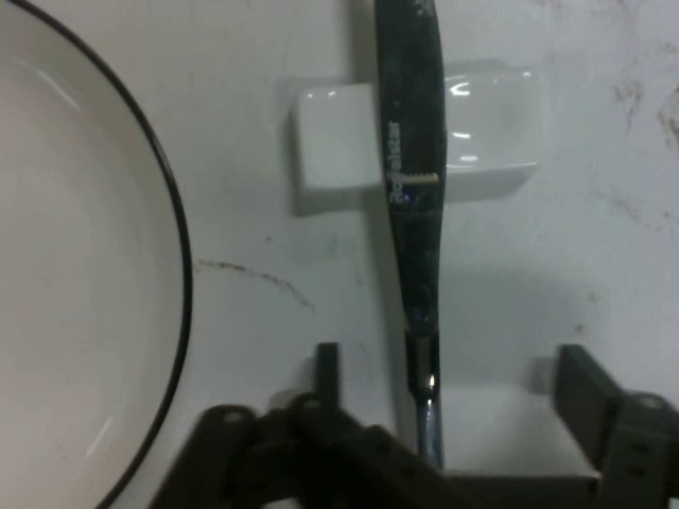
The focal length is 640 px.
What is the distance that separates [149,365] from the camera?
0.196 m

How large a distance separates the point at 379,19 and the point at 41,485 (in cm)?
17.0

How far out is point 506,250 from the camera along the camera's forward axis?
199mm

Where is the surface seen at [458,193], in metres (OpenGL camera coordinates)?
(0.037, 0.019, -0.199)

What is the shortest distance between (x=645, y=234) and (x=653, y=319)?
26 millimetres

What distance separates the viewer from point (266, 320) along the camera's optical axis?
20.0cm

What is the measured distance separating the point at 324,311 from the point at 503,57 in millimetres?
96

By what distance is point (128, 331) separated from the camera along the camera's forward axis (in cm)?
19.7

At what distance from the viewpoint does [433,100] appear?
6.95 inches

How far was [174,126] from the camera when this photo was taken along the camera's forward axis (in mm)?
201

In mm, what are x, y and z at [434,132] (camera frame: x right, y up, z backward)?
(26, 34, -177)

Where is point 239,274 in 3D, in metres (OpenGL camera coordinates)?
(-0.032, -0.006, -0.200)

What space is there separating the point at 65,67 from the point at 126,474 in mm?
122

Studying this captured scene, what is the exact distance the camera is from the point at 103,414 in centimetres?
19.7

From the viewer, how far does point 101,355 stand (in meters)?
0.197

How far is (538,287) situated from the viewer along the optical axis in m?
0.199

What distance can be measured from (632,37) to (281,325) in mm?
141

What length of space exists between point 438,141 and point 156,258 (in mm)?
91
